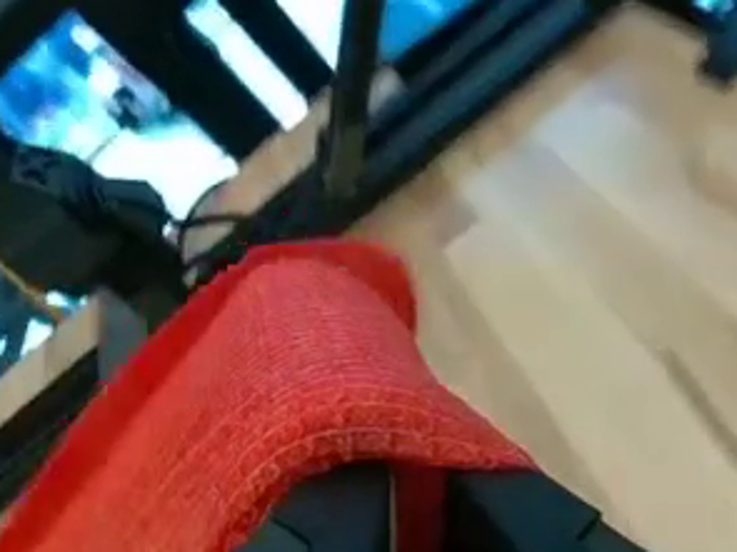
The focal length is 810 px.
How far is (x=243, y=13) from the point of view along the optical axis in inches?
55.78

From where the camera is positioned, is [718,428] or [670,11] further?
[670,11]

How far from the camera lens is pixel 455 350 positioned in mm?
444

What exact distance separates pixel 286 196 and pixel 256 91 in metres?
0.419

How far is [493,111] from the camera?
552 mm

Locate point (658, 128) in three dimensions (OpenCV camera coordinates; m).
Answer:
(0.156, -0.079, 0.454)

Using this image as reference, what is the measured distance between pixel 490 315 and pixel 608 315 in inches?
2.65

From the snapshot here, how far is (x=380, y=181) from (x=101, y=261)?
194 mm

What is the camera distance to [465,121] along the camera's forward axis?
0.552m

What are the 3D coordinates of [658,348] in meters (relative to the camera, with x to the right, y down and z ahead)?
(0.130, 0.033, 0.373)

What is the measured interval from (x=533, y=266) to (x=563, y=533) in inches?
15.13

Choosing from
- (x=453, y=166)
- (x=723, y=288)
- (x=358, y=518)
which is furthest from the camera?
(x=453, y=166)

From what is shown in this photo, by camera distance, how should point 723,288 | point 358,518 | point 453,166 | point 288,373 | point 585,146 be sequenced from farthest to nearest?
point 453,166
point 585,146
point 723,288
point 288,373
point 358,518

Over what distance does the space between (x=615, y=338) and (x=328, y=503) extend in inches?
13.15

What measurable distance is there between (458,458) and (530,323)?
344 mm

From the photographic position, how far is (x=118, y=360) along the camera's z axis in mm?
597

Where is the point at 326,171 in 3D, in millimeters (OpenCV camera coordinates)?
(-29, -69, 540)

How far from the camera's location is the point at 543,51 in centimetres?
54.1

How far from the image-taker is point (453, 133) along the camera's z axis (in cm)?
55.3

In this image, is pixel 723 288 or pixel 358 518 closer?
pixel 358 518

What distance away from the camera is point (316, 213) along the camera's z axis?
559 mm

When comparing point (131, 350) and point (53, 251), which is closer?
point (53, 251)

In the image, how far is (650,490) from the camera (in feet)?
1.097
